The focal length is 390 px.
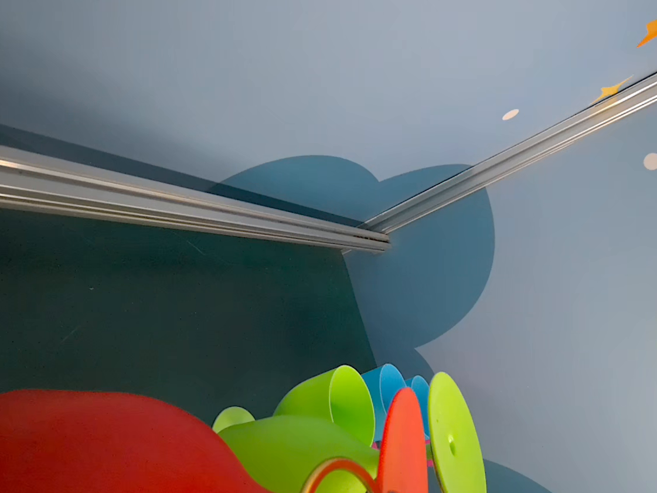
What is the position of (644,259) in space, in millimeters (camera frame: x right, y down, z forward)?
(535, 22, 609)

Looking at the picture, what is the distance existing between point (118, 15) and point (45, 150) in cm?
15.6

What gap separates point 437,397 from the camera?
0.199 m

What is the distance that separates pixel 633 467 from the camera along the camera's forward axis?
1.966 feet

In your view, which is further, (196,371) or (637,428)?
(637,428)

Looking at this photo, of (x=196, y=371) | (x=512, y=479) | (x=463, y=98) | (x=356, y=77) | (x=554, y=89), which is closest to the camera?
(x=356, y=77)

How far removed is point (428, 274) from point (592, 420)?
0.392 meters

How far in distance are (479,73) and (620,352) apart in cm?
51.7

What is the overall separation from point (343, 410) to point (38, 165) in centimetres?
32.5

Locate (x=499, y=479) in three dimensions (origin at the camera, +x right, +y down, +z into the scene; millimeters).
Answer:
(342, 435, 714)

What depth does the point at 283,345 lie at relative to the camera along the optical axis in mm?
591

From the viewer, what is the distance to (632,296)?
615mm

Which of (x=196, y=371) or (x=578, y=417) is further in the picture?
(x=578, y=417)

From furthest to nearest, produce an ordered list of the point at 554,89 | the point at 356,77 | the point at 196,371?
1. the point at 554,89
2. the point at 196,371
3. the point at 356,77

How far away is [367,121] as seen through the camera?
47.4 cm

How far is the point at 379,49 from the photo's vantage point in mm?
363

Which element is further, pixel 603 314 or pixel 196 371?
pixel 603 314

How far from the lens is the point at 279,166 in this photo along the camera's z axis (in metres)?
0.517

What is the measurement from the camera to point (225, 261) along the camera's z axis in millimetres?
558

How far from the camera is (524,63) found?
0.453m

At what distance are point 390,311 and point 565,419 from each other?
0.390 meters

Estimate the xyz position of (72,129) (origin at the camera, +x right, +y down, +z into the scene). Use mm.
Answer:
(-199, -83, 350)

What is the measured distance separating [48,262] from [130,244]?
0.082 m
